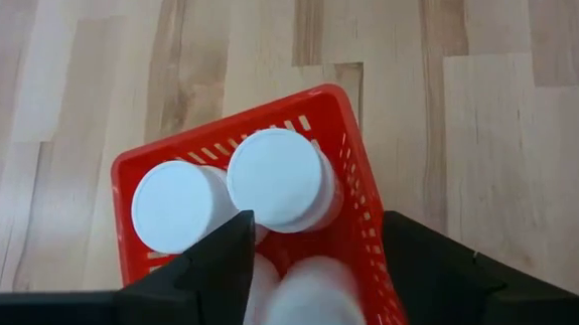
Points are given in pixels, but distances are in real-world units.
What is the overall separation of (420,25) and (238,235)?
0.187m

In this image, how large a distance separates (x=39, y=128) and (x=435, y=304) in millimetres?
311

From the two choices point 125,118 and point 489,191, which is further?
point 125,118

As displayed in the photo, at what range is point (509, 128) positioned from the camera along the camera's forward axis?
182 mm

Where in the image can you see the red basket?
(356, 156)

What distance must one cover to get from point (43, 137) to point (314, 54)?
0.741 ft

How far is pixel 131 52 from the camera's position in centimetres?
25.7

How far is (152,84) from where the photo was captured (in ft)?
0.807

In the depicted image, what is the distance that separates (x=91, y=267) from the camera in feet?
0.758

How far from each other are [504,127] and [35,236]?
1.088 ft

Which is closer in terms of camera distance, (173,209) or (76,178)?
(173,209)

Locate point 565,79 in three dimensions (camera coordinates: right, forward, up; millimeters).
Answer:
(154, 180, 46)

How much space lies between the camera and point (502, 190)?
0.582ft

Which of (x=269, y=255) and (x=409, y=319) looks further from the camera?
(x=269, y=255)

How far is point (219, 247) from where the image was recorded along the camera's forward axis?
7.6 centimetres

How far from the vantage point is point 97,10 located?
10.86 inches

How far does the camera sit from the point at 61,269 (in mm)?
236

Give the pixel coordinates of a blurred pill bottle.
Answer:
(311,301)

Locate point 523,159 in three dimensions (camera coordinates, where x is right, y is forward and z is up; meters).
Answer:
(0.129, 0.178, 0.002)
